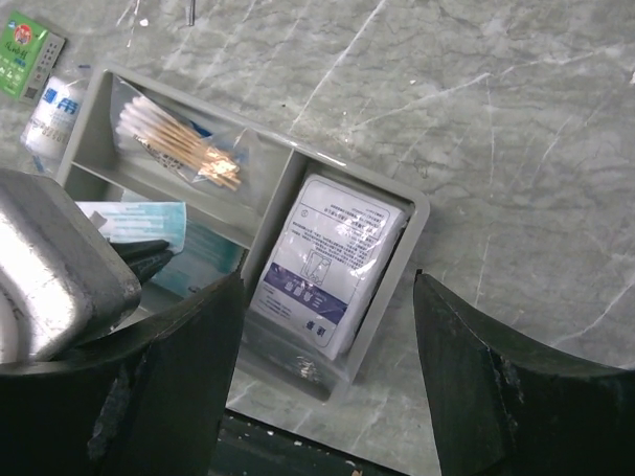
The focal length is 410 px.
What is the remaining forward travel for the fingers to reach the grey divided tray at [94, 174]? Answer: 119 mm
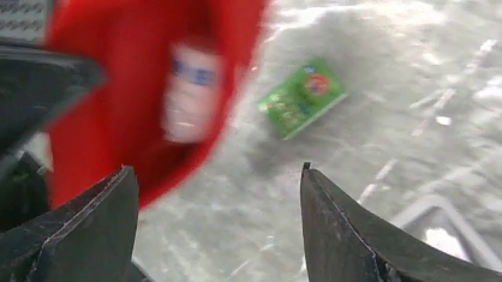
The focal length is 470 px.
What is the remaining forward travel for the fingers to reach the small green box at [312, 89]? Answer: 154 mm
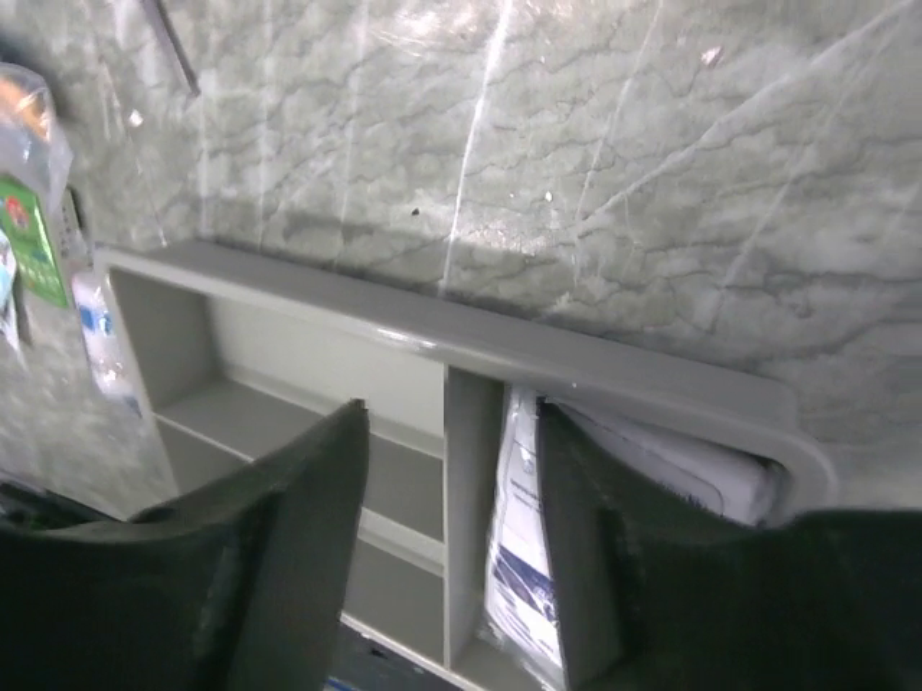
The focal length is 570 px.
What is the remaining forward travel for the fingers to reach the green packet? Answer: 119 mm
